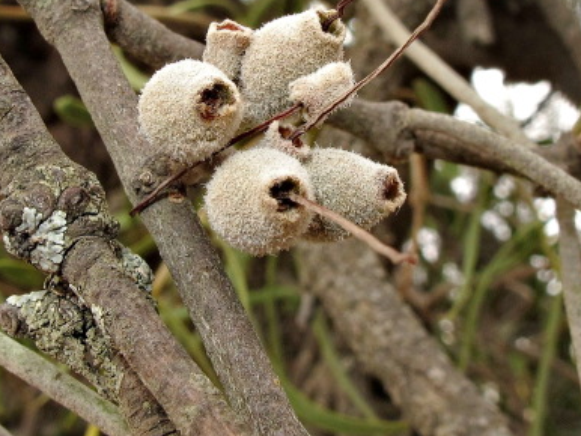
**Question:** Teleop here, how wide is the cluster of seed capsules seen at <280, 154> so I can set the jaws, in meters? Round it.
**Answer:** 0.02m wide.

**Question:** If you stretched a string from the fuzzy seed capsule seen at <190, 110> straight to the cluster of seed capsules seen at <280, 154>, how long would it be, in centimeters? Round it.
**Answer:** 1cm

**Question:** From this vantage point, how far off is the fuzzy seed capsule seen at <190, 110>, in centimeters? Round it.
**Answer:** It's about 15cm away.

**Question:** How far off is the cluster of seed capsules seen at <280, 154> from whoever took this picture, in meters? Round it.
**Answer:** The cluster of seed capsules seen at <280, 154> sits about 0.15m away.

